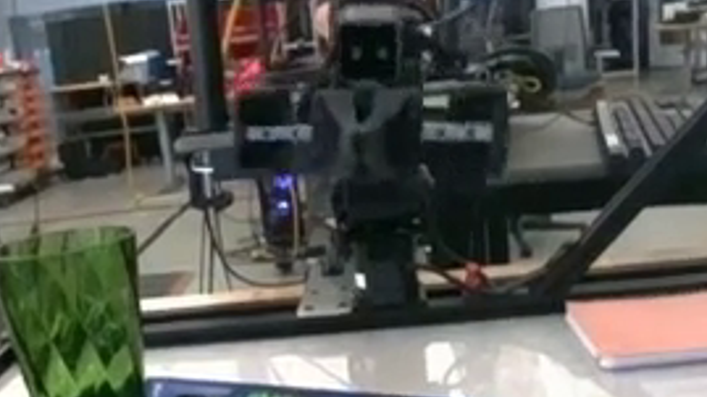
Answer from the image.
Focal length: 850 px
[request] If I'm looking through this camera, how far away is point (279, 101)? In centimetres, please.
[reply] Around 63 cm.
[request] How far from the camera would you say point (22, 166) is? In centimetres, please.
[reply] Around 522 cm.
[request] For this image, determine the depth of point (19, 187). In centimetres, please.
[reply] Around 520 cm.
